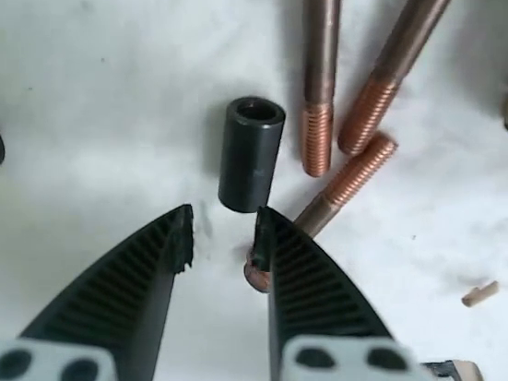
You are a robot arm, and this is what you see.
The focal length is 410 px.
Question: How long is the black sleeve in actual size? Roughly is fine.
Answer: 41mm

Question: What would you say the width of the black sleeve is? Roughly is fine.
Answer: 19mm

Question: Range to the black sleeve? Roughly is fine.
Answer: 134mm

